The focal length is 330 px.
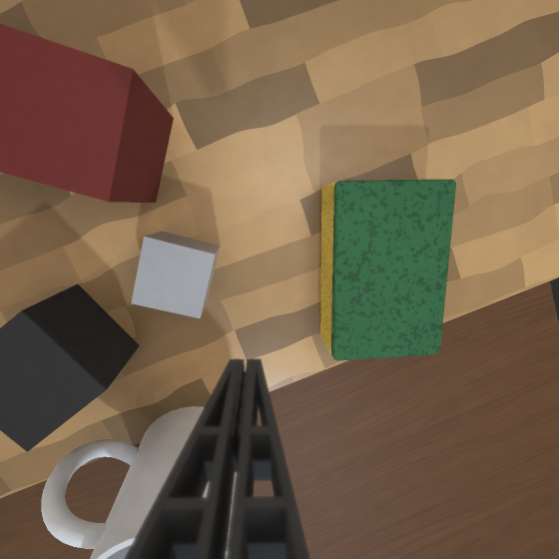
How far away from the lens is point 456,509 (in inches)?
11.05

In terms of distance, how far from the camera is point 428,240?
18.6cm

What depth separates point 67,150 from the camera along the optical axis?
0.13m

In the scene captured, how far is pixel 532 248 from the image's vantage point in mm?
233

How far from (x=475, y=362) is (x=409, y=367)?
0.05 metres

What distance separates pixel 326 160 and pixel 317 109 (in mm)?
30

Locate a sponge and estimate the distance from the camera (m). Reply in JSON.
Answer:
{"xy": [384, 267], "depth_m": 0.187}

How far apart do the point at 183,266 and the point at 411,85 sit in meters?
0.17

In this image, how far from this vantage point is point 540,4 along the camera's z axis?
0.20m

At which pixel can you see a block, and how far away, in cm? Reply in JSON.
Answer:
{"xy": [175, 274], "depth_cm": 17.5}

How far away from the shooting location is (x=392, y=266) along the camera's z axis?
18.7cm

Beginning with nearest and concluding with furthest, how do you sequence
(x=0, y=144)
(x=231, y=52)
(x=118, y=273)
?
(x=0, y=144)
(x=231, y=52)
(x=118, y=273)

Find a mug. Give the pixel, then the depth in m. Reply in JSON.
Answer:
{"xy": [133, 491], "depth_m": 0.171}

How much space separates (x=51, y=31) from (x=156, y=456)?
24.1cm

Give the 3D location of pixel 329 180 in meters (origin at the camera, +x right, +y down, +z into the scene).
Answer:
(0.032, -0.063, 0.209)

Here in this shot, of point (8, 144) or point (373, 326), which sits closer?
point (8, 144)

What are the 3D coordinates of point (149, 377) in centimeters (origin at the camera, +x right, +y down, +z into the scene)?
(-8.9, 6.7, 22.6)

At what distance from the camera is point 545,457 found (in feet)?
0.91

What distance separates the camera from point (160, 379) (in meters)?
0.23
